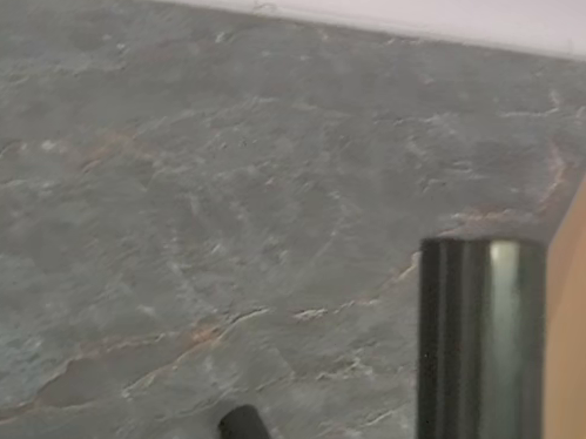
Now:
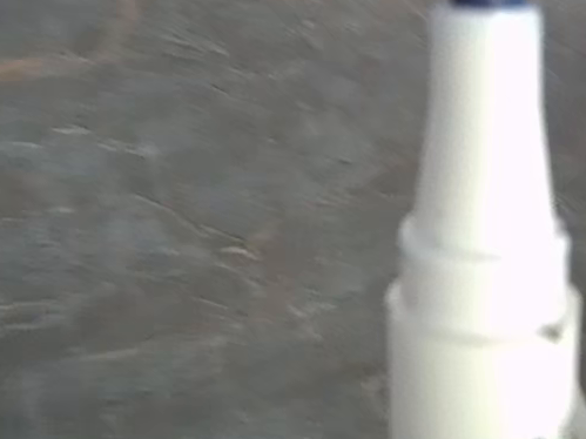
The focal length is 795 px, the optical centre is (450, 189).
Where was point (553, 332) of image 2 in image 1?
moved
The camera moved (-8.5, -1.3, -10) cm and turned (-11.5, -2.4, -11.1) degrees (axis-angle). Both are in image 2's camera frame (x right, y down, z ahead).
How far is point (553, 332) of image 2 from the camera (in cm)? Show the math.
Match in image 1: it moved, so can't triangulate
Estimated depth ~ 5.3 cm
